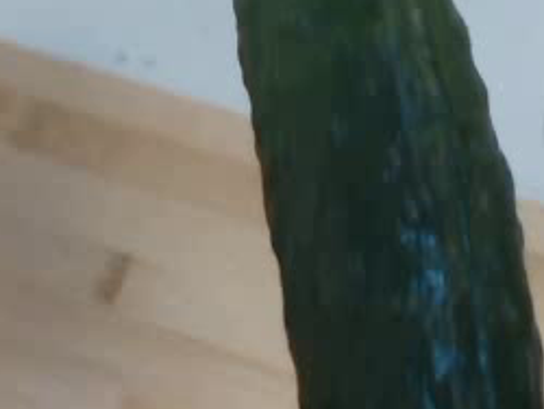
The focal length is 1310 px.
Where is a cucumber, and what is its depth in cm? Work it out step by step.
Pixel: (381, 162)
Edge pixels: (285, 295), (520, 254)
Span in the image = √((520 − 285)² + (295 − 254)²) = 239 px
Real span ≈ 3.1 cm
Distance from the camera = focal length × real span ÷ span in the image = 1310 × 3.1 ÷ 239 = 17.0 cm
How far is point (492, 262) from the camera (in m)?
0.167
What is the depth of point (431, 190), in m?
0.165
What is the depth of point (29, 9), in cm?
51.9
